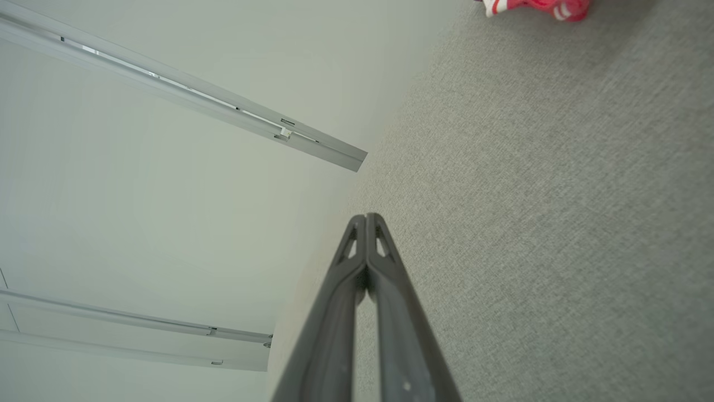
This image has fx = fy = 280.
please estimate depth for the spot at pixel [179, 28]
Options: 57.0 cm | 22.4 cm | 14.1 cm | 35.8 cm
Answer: 57.0 cm
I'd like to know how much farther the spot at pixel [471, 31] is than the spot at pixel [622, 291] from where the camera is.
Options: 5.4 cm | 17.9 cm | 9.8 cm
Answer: 17.9 cm
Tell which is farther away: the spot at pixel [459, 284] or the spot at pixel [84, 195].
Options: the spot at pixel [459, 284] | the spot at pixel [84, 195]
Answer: the spot at pixel [84, 195]
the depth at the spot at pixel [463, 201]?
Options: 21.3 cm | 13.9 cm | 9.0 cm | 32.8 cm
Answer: 21.3 cm
